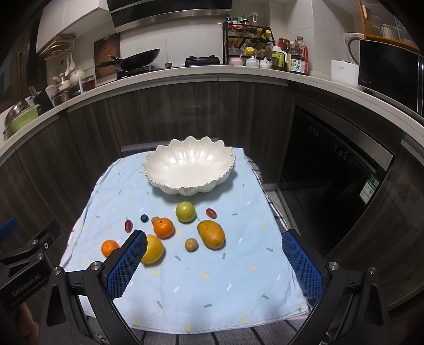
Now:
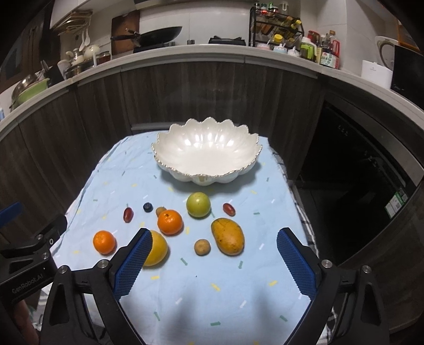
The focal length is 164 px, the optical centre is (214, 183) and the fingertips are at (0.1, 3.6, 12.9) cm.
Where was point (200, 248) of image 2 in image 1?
[189, 245]
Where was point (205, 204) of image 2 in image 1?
[191, 211]
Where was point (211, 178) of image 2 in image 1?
[193, 189]
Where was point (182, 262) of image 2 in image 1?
[176, 259]
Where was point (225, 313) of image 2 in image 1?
[215, 296]
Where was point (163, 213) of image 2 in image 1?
[158, 220]
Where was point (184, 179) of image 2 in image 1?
[172, 192]
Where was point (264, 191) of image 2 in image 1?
[241, 195]
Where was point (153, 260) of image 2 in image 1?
[152, 258]
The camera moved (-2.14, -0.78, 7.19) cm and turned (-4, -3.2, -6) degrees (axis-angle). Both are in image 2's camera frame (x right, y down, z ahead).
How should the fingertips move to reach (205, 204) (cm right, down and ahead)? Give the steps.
Same point in image 1: (191, 211)
Lens distortion: small
With the camera's turn undone = (191, 211) rotated by (4, 3.2, 6) degrees = (198, 197)
Disparity in x = 198 − 205 = -7 px, too small to triangulate
Depth ≈ 30.7 cm
Right of the camera ≈ -1.6 cm
Down from the camera ≈ 4.1 cm
From the fingertips = (right, down, depth) − fingertips = (-1.6, 4.1, 30.7) − (0.1, 3.6, 12.9) = (-1.7, 0.5, 17.8) cm
Between the fingers? no
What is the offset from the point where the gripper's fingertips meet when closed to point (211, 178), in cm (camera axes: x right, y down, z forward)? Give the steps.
Same point in image 1: (193, 189)
Lens distortion: small
With the camera's turn undone = (193, 189) rotated by (4, 3.2, 6) degrees = (202, 176)
Disparity in x = 202 − 211 = -9 px, too small to triangulate
Depth ≈ 32.8 cm
Right of the camera = (x − centre x) × depth ÷ focal length = (211 − 214) × 32.8 ÷ 164 = -0.6 cm
Down from the camera = (y − centre y) × depth ÷ focal length = (178 − 183) × 32.8 ÷ 164 = -1.0 cm
From the fingertips = (right, down, depth) − fingertips = (-0.6, -1.0, 32.8) − (0.1, 3.6, 12.9) = (-0.7, -4.6, 19.9) cm
Between the fingers? no
